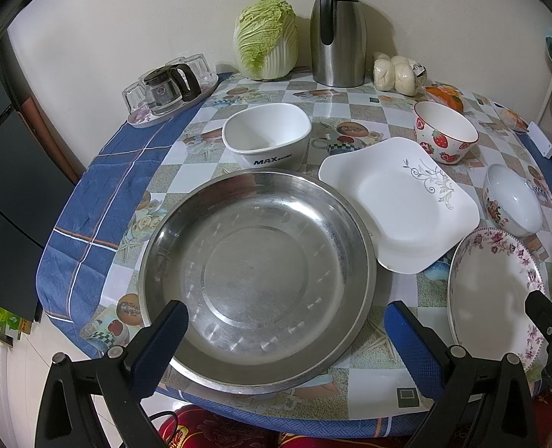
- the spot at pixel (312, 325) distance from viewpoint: 7.7 inches
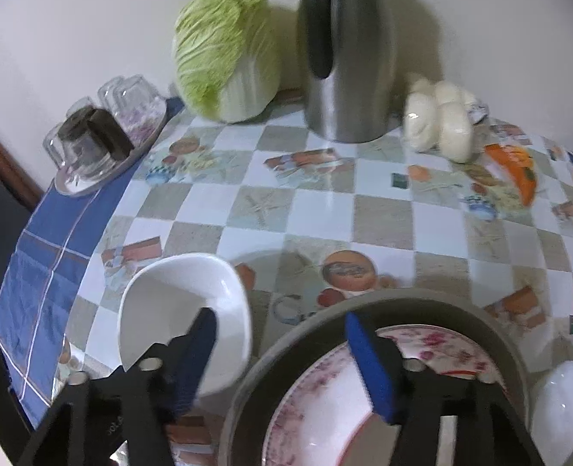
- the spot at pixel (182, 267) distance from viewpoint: 7.9 inches
